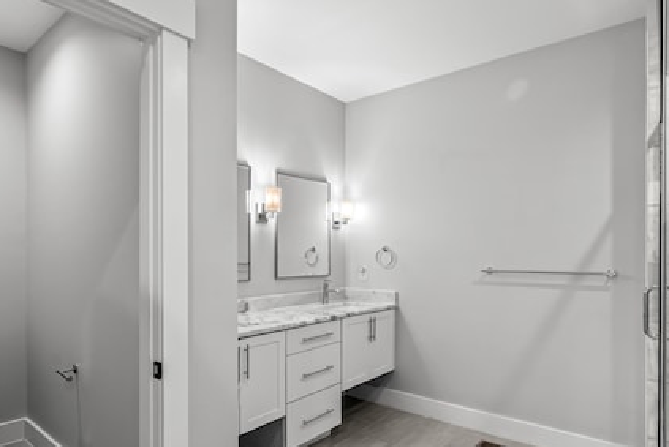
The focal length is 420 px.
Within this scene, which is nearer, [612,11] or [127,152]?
[127,152]

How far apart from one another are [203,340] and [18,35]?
235 centimetres

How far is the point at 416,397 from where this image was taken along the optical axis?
122 inches

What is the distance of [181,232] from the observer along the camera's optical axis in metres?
1.37

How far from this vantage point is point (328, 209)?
348cm

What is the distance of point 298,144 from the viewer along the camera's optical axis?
329 cm

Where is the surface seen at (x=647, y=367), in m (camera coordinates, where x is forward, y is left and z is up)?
(2.07, -1.62, -0.75)

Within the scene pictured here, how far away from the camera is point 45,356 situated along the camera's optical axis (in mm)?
2482

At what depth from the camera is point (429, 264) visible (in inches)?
123

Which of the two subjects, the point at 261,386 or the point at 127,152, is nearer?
the point at 127,152

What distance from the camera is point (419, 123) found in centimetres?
325

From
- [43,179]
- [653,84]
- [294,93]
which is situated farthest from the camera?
[294,93]

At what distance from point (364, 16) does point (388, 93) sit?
105 centimetres

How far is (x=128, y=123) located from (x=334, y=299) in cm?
217

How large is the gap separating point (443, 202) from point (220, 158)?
77.1 inches

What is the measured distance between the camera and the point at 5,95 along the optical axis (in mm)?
2728

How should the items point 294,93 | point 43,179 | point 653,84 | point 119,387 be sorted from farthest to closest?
point 294,93, point 43,179, point 653,84, point 119,387

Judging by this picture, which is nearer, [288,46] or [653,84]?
[653,84]

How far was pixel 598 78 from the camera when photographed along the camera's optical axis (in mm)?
2501

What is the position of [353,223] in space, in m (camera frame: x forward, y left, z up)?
(3.61, -0.17, -0.01)

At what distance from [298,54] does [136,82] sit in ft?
4.43

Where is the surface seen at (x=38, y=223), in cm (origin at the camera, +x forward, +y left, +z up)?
(260, 176, -1)

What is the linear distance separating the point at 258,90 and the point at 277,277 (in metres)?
1.31
